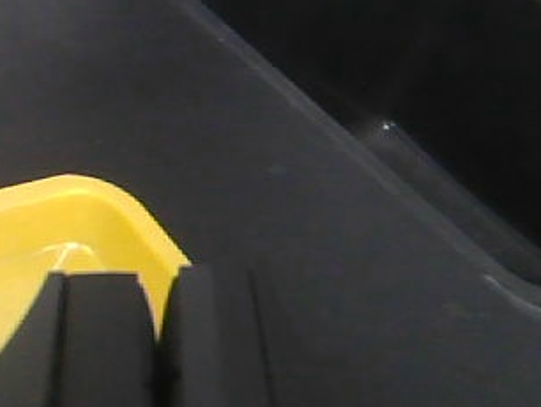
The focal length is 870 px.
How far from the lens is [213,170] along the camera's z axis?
57.8 cm

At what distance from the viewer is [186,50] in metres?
0.68

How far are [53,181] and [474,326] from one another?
27.0cm

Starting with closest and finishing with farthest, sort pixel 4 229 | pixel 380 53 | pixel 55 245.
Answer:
1. pixel 4 229
2. pixel 55 245
3. pixel 380 53

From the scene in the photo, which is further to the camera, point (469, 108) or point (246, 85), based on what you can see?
point (469, 108)

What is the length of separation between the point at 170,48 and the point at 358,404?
1.068 feet

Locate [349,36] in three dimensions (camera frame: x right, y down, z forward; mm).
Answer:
(92, -194, 1014)

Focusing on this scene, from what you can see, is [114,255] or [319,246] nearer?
[114,255]

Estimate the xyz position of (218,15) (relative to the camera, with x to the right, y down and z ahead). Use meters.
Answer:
(-0.048, -0.181, 0.825)

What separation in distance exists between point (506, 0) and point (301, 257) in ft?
2.21

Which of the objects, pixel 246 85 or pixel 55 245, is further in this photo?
pixel 246 85

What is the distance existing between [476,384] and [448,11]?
0.70 metres

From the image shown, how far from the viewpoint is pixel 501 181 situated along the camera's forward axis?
3.621 feet

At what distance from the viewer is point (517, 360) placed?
0.55 m

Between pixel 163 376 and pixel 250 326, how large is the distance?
0.041ft

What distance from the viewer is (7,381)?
92 millimetres

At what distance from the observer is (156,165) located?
1.831 ft

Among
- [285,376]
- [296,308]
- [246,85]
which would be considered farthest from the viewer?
[246,85]

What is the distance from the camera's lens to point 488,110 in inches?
43.78

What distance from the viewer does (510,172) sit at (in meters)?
1.09

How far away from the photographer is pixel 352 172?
63.7cm

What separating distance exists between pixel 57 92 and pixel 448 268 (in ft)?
0.93

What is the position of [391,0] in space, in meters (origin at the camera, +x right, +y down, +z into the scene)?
(0.142, -0.237, 1.028)
